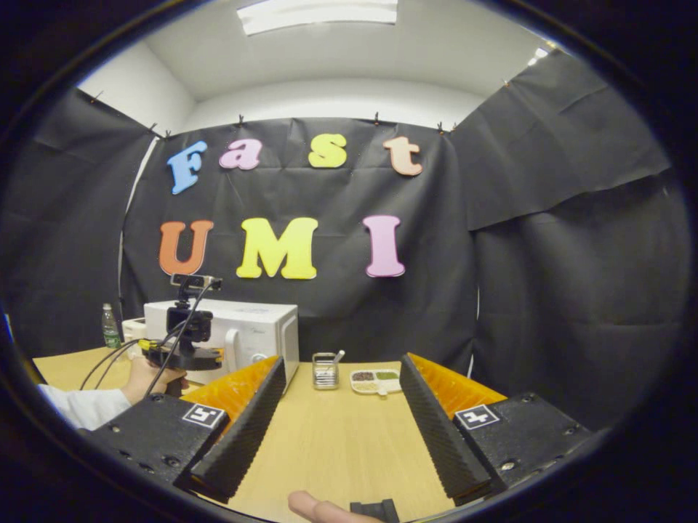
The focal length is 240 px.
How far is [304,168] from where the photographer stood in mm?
1030

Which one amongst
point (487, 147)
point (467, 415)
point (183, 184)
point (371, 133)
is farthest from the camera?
point (371, 133)

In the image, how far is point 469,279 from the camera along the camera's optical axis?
3.085 feet

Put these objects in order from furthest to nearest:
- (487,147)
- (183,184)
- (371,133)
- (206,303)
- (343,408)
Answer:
(371,133), (183,184), (487,147), (206,303), (343,408)

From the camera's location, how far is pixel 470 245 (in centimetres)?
95.7

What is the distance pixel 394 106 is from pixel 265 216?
1.157m

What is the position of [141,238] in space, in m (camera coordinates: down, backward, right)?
(-0.138, -0.788, -1.009)

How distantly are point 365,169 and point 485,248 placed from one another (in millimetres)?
685

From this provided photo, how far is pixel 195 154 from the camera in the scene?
0.945 meters

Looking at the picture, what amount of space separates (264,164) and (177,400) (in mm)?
1200

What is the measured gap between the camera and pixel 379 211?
39.58 inches

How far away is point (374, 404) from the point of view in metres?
0.471

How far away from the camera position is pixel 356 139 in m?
1.070

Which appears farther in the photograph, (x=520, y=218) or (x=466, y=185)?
(x=466, y=185)

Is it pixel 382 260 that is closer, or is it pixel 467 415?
pixel 467 415

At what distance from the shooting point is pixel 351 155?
1.052 metres

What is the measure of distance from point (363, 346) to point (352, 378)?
0.291 m

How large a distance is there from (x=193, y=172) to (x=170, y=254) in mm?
509

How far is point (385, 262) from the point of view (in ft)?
3.147

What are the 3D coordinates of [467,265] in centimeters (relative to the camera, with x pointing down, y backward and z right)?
(1.7, -94.8, 53.1)

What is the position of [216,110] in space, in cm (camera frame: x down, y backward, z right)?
(-117.7, -105.0, -87.4)

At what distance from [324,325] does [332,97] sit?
1.590 metres

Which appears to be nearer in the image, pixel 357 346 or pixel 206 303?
pixel 206 303
